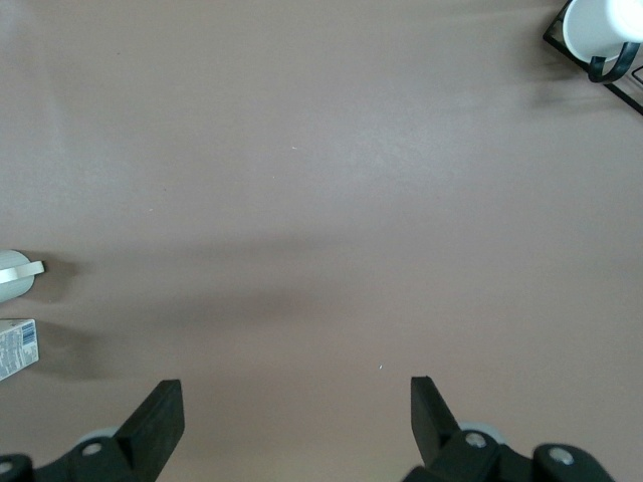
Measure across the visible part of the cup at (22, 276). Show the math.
Physical span ≈ 6.2 cm
Edge pixels: (22, 254), (22, 294)
Apparent span = 294 − 254 = 40 px
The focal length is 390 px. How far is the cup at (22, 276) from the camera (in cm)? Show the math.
Distance from the camera = focal length × physical span ÷ apparent span = 390 × 6.2 ÷ 40 = 60.5 cm
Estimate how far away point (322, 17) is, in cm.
54.7
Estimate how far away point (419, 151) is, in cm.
57.2
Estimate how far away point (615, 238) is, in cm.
58.5
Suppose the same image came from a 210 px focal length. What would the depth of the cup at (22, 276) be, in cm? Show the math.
Distance from the camera = focal length × physical span ÷ apparent span = 210 × 6.2 ÷ 40 = 32.5 cm
